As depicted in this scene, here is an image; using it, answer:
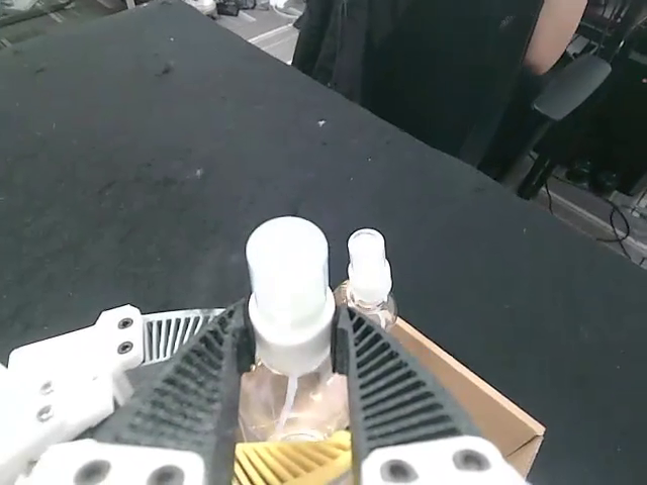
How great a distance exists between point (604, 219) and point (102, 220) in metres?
1.23

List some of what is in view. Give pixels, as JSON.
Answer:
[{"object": "cardboard box", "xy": [476, 410]}]

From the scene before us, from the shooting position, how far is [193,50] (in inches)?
20.88

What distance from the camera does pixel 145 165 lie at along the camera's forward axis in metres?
0.42

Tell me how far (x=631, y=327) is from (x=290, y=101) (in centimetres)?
38.0

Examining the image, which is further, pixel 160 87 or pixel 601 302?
pixel 160 87

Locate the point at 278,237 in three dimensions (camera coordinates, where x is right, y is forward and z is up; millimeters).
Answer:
(-9, 108, 0)

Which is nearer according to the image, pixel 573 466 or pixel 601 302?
pixel 573 466

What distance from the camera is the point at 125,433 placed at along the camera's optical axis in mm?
82

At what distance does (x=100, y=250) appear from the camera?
36.5 centimetres

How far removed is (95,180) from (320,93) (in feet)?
0.82

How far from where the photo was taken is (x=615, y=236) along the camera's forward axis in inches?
45.91

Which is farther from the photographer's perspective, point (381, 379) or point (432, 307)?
point (432, 307)

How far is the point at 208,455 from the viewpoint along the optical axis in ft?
0.26

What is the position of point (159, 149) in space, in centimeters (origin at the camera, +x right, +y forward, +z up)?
(-15.0, 43.6, 8.3)

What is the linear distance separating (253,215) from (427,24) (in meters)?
0.41

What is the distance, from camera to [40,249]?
1.182 ft

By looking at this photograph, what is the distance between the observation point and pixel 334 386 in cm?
14.9
